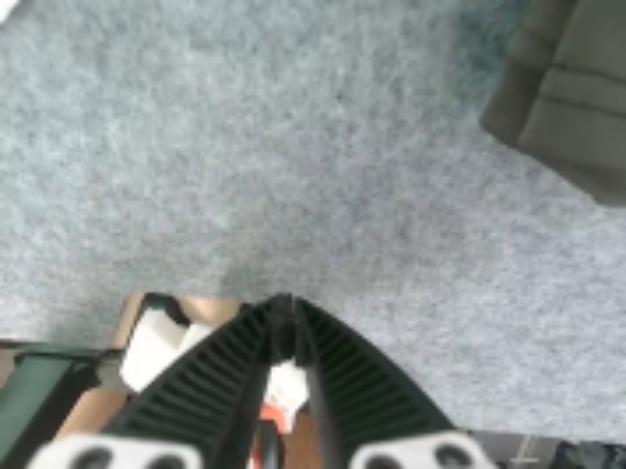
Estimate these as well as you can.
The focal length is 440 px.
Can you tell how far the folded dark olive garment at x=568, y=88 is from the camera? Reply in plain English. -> Its depth is about 99 mm.
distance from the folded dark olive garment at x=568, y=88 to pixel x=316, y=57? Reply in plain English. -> Straight line: 82 mm.
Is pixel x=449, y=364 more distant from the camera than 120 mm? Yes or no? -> Yes
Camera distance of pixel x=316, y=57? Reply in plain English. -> Roughly 150 mm.
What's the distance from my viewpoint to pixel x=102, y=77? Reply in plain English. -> 166 mm or so.
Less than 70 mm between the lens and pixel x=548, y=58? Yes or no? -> No
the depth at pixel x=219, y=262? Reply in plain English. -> It's roughly 211 mm from the lens.
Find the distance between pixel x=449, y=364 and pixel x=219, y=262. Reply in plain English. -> Estimated: 130 mm.
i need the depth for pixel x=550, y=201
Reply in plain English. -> Roughly 170 mm.
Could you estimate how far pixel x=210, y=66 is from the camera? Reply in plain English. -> Approximately 157 mm.
